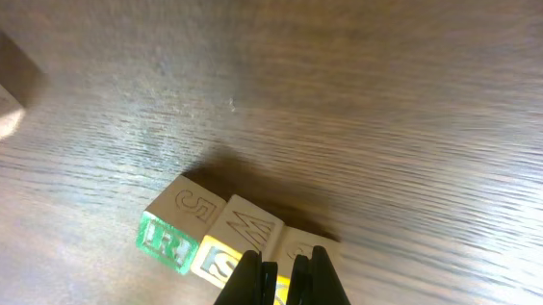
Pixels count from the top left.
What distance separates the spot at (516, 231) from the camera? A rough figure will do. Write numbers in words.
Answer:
One hundred twenty-four millimetres.
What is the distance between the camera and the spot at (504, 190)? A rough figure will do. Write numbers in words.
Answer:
One hundred seventeen millimetres.
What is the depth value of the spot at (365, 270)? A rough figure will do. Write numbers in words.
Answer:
One hundred fifty-eight millimetres.
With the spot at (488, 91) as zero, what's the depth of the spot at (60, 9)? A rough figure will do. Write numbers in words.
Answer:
Thirty-four millimetres.
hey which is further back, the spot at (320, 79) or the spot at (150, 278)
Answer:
The spot at (150, 278).
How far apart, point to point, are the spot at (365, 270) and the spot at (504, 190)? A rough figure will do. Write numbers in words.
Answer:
Seventy-three millimetres.
